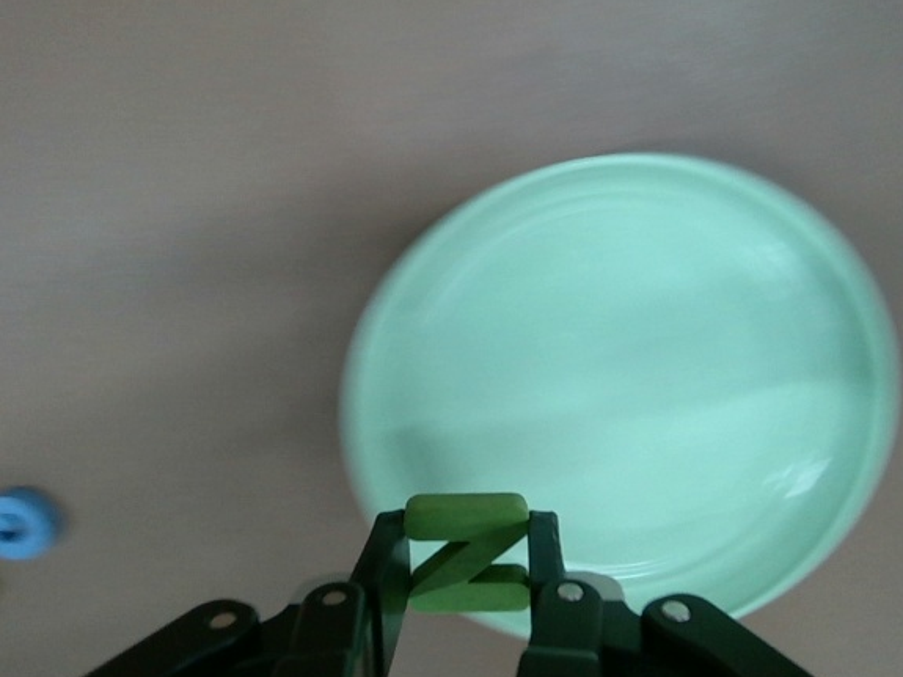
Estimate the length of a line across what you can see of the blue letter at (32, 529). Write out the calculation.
Physical span ≈ 3.1 cm
Opposite edges: (32, 487), (32, 558)
Apparent span = 558 - 487 = 71 px
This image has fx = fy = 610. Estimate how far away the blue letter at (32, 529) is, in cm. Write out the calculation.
Distance from the camera = focal length * physical span / apparent span = 610 * 3.1 / 71 = 26.6 cm
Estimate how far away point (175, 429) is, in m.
0.254
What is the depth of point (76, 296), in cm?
23.8
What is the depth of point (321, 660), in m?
0.091
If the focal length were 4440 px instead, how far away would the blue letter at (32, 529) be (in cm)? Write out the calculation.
Distance from the camera = focal length * physical span / apparent span = 4440 * 3.1 / 71 = 193.9 cm
